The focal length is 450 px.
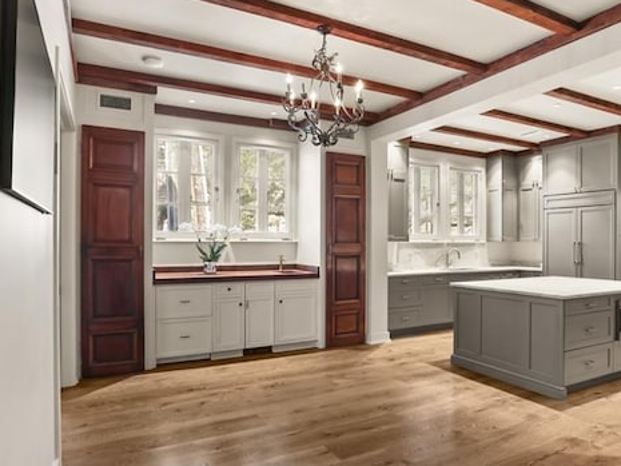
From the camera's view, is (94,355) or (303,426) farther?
(94,355)

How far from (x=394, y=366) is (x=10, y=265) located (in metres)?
3.93

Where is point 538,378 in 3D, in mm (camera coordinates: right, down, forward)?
(1929, 1232, 3766)

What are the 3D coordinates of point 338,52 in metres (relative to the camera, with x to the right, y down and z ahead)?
(0.23, -1.48, 3.79)

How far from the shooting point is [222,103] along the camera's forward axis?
16.5ft

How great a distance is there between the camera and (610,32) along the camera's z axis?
3.04 meters

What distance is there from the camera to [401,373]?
4.34 m

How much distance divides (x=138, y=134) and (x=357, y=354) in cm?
325

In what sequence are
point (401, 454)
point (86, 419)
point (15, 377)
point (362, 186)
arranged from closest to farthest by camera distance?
point (15, 377), point (401, 454), point (86, 419), point (362, 186)

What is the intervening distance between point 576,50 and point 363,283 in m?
3.31

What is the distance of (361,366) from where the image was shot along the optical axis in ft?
15.1

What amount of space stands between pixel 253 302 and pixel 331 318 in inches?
40.4

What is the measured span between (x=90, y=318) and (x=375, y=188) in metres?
3.50

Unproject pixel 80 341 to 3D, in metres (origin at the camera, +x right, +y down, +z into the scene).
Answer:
(-2.08, 0.99, 4.12)

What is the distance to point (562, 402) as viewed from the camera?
3507 mm

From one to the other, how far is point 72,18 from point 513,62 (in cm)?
334

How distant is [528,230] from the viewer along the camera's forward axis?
7.30 m

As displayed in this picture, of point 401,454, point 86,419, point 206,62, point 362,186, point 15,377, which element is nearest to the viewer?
point 15,377

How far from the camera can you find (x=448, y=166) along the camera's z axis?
7393 mm

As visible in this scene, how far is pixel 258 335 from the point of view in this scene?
5.02 metres

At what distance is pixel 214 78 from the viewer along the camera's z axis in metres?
4.37

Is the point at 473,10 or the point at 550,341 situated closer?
the point at 473,10
